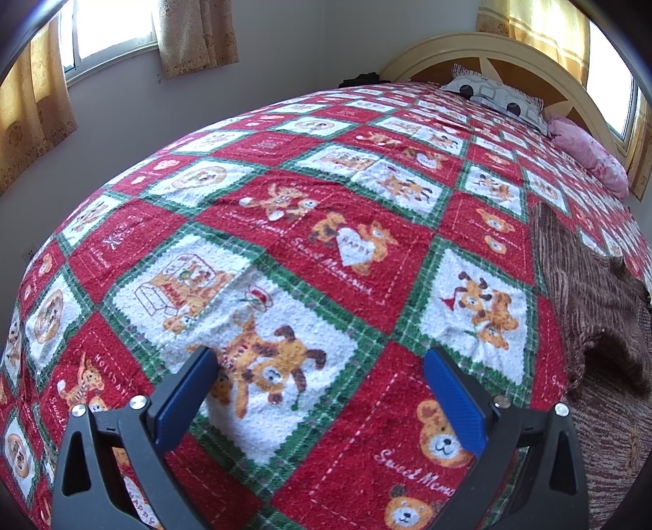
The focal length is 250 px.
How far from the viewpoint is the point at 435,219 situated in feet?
0.582

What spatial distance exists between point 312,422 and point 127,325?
113mm

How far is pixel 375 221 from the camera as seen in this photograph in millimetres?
170

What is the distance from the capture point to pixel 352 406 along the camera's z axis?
95 mm

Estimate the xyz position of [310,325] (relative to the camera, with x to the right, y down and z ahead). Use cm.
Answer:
(-0.4, 2.3, 11.9)

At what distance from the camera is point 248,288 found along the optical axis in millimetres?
130

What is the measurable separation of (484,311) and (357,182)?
0.473 ft

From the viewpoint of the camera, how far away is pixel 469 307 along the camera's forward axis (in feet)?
0.414

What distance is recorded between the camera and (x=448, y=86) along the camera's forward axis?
904 mm

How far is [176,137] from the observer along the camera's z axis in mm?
889

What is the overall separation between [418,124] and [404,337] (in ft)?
1.286

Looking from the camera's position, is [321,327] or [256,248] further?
[256,248]

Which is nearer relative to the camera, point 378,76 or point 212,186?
point 212,186

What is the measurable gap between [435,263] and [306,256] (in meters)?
0.083

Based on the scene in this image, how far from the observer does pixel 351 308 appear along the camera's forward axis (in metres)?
0.126

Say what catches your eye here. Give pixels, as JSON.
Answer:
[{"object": "cream arched wooden headboard", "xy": [468, 44]}, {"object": "pink pillow", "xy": [590, 153]}, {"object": "grey patterned pillow", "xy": [494, 95]}]

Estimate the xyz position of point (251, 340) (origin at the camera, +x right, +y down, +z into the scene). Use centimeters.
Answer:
(-3.2, 3.0, 11.2)

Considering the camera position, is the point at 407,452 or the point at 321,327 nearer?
the point at 407,452
